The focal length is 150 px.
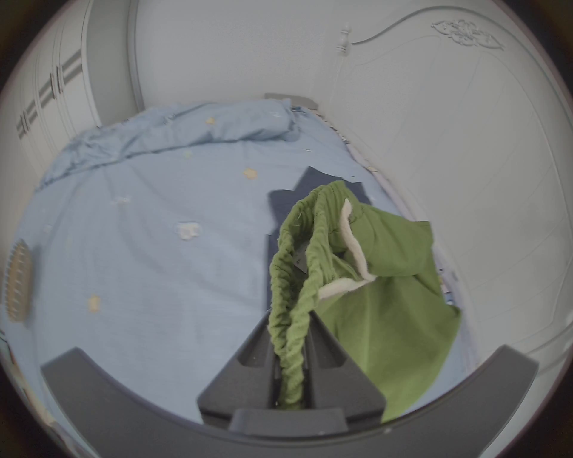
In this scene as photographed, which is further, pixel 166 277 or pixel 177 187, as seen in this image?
pixel 177 187

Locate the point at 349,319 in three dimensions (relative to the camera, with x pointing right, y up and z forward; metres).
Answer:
(0.082, -0.115, 0.171)

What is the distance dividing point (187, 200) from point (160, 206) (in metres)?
0.063

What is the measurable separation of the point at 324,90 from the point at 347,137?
619 mm

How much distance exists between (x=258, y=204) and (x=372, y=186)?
335 mm

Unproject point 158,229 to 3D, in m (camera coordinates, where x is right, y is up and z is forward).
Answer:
(-0.239, 0.000, 0.240)

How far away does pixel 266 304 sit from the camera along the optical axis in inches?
8.18

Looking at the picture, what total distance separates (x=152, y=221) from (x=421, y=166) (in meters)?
0.655

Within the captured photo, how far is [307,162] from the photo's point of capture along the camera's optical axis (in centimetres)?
42.7

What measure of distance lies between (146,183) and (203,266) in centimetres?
29.0

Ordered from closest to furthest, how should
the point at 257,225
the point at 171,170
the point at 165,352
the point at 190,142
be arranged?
the point at 165,352 < the point at 257,225 < the point at 171,170 < the point at 190,142

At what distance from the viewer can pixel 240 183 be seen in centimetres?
33.5

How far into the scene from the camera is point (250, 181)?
34.5cm

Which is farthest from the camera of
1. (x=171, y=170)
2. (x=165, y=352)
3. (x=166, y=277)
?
(x=171, y=170)

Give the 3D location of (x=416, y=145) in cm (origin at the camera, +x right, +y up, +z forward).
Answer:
(36.8, 23.5, 31.7)

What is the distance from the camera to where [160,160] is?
0.352m

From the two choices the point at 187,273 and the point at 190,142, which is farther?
the point at 190,142

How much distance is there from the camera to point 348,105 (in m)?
0.570

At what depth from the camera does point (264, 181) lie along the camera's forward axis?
0.350 metres

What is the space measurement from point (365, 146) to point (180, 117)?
0.718 meters

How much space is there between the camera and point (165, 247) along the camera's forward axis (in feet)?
0.737

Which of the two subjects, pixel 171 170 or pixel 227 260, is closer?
pixel 227 260

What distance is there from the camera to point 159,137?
0.372 meters
